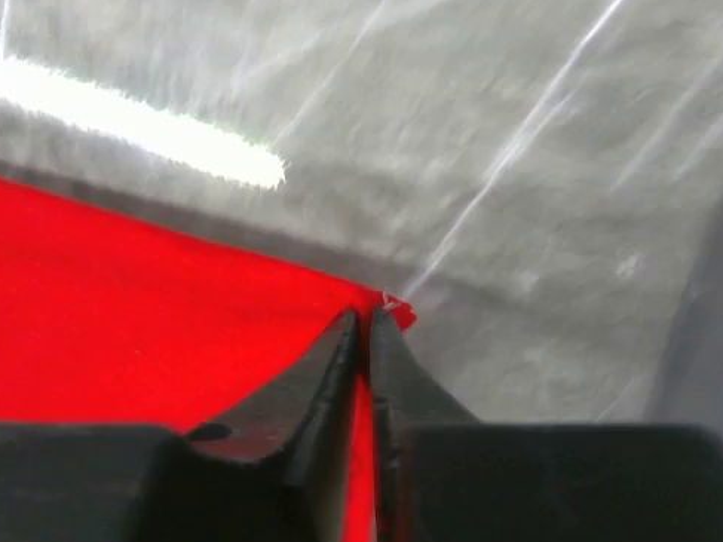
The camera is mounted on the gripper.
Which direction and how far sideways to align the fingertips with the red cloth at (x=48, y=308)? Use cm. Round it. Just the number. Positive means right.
-13
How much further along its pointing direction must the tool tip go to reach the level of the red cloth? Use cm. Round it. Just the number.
5
